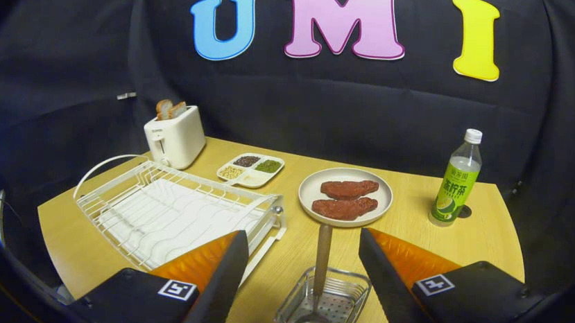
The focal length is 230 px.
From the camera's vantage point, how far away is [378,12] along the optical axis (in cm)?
42.5

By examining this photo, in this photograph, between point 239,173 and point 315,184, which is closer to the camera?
point 315,184

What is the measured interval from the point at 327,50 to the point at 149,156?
743mm

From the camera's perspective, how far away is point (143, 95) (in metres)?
0.95

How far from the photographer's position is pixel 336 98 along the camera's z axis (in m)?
0.59

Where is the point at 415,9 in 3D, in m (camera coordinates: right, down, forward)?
(0.323, -0.444, 0.383)

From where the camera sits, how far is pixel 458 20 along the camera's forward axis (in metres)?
0.35

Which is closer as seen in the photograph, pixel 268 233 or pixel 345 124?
pixel 268 233

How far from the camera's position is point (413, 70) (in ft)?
1.56

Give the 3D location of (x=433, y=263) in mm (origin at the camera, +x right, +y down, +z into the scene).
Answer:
(70, 61, 85)

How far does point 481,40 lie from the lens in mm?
347

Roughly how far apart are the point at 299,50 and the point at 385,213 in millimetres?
524

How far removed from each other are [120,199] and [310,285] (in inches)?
21.52

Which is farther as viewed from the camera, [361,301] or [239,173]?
[239,173]

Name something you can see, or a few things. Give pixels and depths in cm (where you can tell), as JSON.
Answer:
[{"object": "small clear basket", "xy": [349, 308]}, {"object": "round white plate", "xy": [379, 195], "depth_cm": 43.2}, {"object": "green drink bottle", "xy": [456, 180], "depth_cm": 28.8}, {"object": "white dish rack", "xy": [160, 209], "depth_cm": 45.3}, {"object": "spoon", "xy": [319, 272], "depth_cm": 19.9}, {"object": "white toaster", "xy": [175, 136], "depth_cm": 57.2}]

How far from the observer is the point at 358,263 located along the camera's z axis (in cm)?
30.3

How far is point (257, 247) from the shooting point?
0.35 metres

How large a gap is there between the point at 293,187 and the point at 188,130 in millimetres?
377
